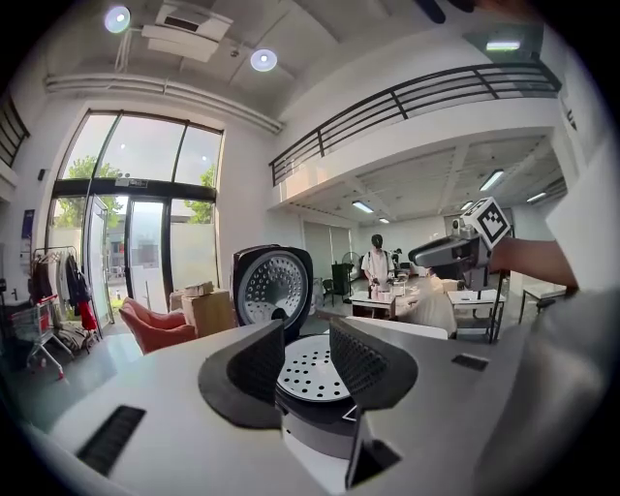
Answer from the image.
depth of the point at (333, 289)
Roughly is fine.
4.6 meters
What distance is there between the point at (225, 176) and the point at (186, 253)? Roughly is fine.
1.8 meters
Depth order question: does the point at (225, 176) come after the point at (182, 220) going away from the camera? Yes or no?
yes
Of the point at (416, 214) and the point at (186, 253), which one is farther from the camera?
the point at (416, 214)
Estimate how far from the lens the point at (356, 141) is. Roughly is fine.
1.9 meters
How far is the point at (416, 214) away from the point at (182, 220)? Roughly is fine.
7.4 meters
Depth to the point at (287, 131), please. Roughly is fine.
3.4 meters
